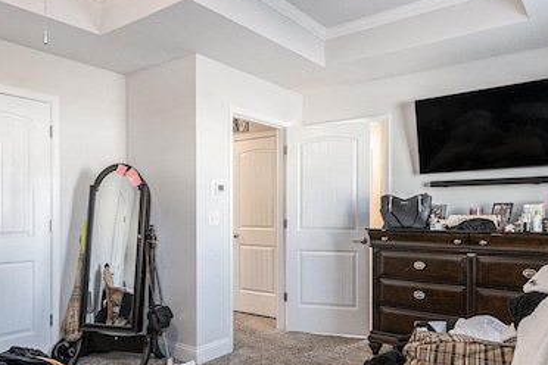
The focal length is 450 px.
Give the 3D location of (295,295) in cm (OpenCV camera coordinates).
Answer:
(21, 113, 444)

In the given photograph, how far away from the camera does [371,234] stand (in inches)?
145

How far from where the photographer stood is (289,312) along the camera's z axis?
444cm

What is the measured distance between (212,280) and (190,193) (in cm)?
74

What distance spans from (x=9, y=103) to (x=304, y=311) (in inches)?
123

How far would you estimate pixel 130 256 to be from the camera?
3612 mm

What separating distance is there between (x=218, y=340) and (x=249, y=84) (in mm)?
2287

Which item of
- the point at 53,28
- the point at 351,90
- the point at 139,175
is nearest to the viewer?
the point at 53,28

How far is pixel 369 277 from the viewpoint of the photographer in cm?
419

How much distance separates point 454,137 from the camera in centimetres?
391

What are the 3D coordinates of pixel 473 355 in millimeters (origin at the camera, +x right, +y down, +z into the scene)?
(545, 477, 1222)

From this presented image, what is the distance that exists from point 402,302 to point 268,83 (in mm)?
2358

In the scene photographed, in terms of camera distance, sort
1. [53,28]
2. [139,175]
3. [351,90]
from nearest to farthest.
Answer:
[53,28] < [139,175] < [351,90]

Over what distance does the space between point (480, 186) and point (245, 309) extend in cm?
293

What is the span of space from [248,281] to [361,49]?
9.48 ft

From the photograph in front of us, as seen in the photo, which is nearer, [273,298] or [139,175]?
[139,175]

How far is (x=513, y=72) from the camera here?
381 cm

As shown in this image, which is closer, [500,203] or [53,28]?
[53,28]

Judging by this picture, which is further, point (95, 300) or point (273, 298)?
point (273, 298)

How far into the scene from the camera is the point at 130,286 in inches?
140

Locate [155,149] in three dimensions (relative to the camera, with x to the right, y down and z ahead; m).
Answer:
(-1.02, -0.28, 3.86)

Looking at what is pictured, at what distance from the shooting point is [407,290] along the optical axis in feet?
11.4

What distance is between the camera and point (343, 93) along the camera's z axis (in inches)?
182
